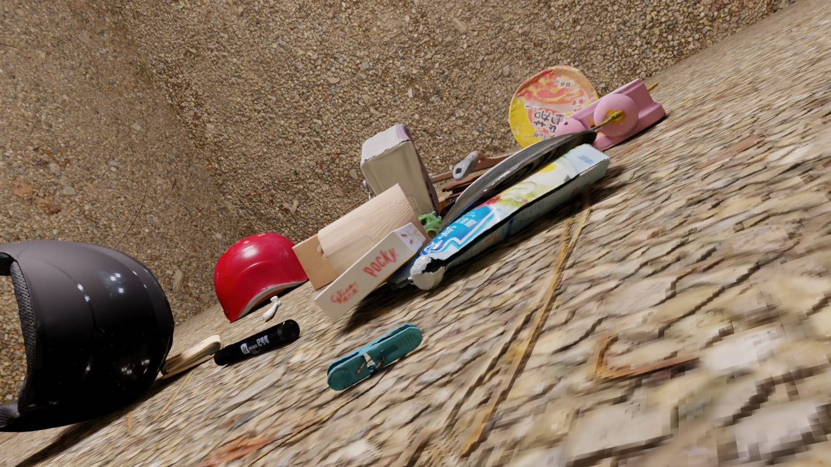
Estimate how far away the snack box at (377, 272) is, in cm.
52.9
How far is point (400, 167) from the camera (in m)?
0.867
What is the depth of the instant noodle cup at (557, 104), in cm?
95.7
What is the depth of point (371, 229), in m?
0.628
